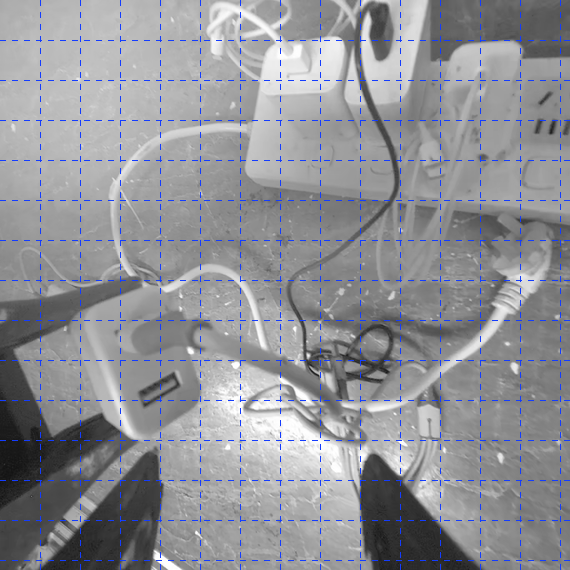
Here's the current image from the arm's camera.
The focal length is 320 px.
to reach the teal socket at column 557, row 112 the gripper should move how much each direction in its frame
Right 15.9 cm; up 8.9 cm; forward 13.4 cm.
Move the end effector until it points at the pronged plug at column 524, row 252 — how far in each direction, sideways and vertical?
Right 15.8 cm; up 1.7 cm.
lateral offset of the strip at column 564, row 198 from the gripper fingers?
Right 16.2 cm.
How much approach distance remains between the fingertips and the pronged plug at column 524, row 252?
About 12.2 cm.
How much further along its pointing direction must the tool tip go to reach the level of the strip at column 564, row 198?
About 11.4 cm.
